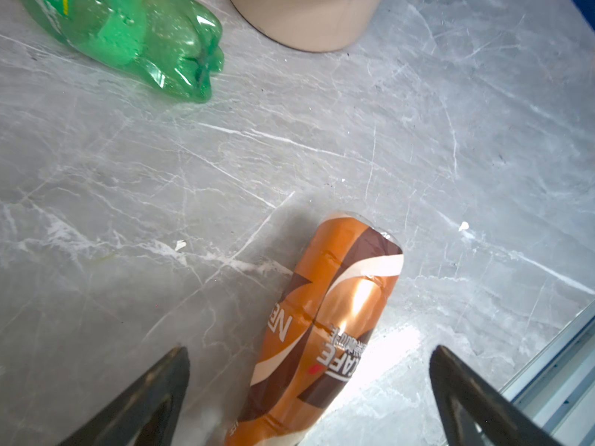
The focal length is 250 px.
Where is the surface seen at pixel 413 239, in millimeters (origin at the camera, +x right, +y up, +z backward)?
(104, -14, -218)

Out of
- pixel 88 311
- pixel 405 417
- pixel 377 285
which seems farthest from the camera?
pixel 405 417

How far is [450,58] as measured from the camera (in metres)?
0.29

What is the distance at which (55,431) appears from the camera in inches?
5.58

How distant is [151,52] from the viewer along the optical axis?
16.0 cm

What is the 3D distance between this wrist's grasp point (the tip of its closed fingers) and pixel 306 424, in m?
0.06

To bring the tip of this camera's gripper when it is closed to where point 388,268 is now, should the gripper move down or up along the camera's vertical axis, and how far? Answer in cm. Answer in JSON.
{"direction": "up", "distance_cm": 2.6}

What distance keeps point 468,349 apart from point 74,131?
337mm

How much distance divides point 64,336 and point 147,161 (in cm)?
11.1

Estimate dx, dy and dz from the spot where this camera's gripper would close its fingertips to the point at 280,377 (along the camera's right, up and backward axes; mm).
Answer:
(-12, -22, -32)

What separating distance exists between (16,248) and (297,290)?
0.557ft

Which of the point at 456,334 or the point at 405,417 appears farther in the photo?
the point at 456,334

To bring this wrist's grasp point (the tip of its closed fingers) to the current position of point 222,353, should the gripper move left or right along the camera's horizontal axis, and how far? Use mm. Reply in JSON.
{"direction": "left", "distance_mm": 52}

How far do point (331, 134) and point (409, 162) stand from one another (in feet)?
0.27

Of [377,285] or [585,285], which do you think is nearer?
[377,285]

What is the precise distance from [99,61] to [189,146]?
7.9 centimetres

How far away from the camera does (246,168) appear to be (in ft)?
0.66

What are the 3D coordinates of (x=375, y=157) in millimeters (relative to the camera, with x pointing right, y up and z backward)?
(74, 58, -232)

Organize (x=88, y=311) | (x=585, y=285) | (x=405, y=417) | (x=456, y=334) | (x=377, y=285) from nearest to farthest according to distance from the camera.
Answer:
(x=377, y=285)
(x=88, y=311)
(x=405, y=417)
(x=456, y=334)
(x=585, y=285)

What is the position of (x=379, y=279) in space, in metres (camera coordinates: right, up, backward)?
(0.045, -0.028, -0.134)

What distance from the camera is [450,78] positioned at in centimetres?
28.4

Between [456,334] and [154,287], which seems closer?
[154,287]

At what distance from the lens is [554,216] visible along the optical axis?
0.26m

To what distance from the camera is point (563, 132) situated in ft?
1.01

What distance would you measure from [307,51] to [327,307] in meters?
0.23

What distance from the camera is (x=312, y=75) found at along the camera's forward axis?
0.786ft

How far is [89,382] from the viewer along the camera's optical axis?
0.491 feet
